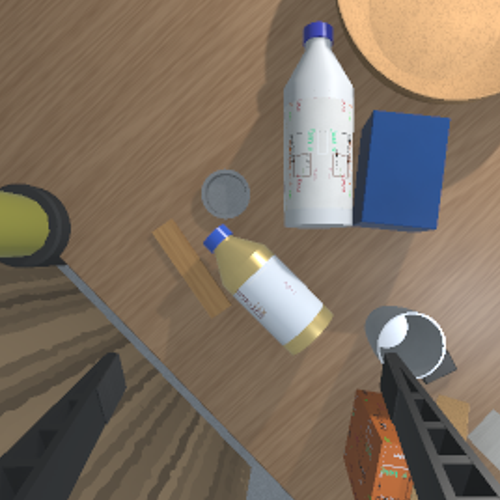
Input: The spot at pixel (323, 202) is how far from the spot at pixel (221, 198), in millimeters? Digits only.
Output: 127
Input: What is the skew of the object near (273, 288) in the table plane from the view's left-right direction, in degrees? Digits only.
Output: 45
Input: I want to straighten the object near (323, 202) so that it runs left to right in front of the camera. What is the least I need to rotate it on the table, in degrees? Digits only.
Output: 90
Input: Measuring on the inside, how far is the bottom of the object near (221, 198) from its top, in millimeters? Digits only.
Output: 7
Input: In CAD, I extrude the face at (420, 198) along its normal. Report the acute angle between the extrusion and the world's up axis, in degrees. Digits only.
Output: 0
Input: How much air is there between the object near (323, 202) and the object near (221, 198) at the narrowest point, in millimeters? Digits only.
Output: 41
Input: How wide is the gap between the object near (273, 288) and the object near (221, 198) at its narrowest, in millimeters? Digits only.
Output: 15
